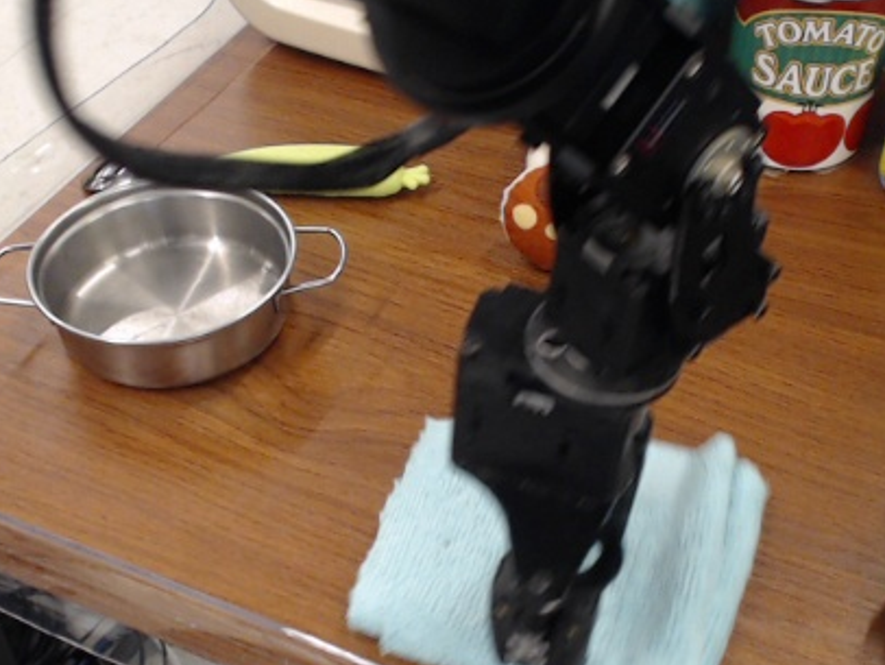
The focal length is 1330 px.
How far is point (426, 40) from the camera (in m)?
0.21
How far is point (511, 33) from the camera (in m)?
0.20
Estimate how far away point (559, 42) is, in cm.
20.4
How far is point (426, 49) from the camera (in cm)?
20.9
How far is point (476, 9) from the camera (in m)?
0.19
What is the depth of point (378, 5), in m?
0.21
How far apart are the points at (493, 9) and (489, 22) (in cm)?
0.2
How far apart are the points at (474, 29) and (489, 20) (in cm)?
0.7
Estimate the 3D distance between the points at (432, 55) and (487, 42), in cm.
1.0
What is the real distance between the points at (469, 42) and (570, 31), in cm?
1.6
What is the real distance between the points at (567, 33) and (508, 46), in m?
0.009
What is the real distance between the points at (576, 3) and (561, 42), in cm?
0.7
